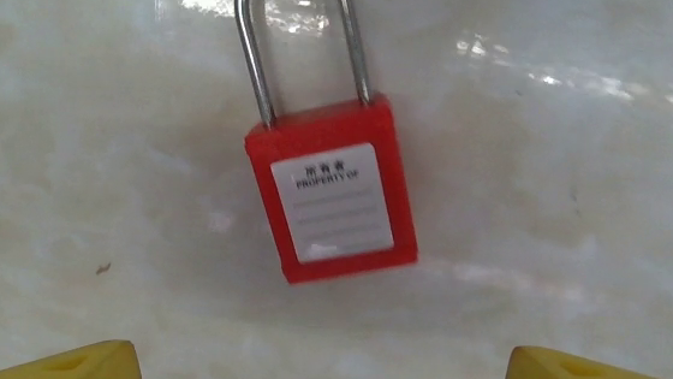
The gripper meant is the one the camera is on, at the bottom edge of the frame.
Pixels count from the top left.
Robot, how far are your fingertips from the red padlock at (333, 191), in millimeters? 46
